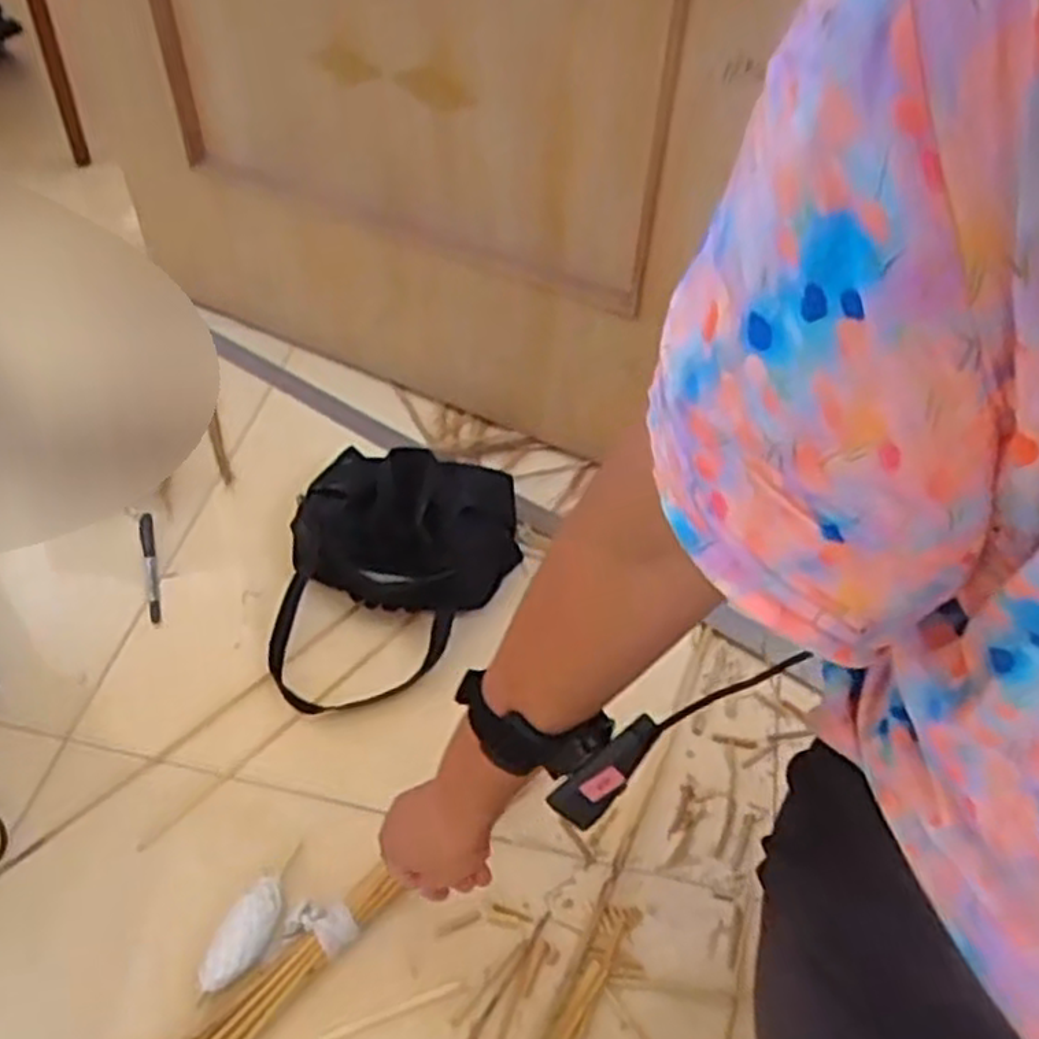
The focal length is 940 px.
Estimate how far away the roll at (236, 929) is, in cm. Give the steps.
Edges: (279, 879), (204, 996)
Actual size across the line of sight ≈ 10.2 cm
Apparent size = √((279 - 204)² + (996 - 879)²) = 139 px
Depth = focal length · actual size / apparent size = 940 · 10.2 / 139 = 69.0 cm
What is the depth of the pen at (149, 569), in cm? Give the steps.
Edges: (144, 513), (157, 625)
Actual size across the line of sight ≈ 11.3 cm
Apparent size = √((157 - 144)² + (625 - 513)²) = 113 px
Depth = focal length · actual size / apparent size = 940 · 11.3 / 113 = 94.0 cm
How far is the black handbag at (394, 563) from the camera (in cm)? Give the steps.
Edges: (350, 447), (350, 710)
Actual size across the line of sight ≈ 25.2 cm
Apparent size = 710 - 447 = 263 px
Depth = focal length · actual size / apparent size = 940 · 25.2 / 263 = 90.1 cm
